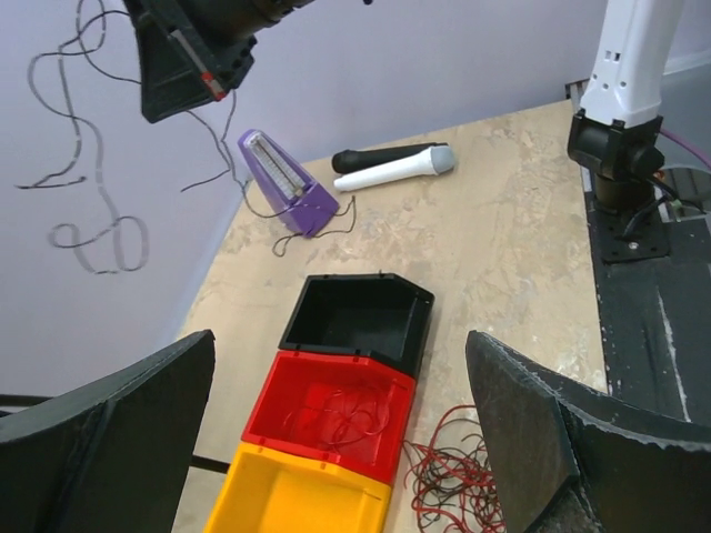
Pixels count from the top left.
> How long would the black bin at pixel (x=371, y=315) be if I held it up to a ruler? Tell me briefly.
About 184mm.
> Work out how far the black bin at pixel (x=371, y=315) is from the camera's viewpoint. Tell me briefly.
636mm from the camera.
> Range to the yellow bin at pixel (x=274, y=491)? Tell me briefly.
Looks like 537mm.
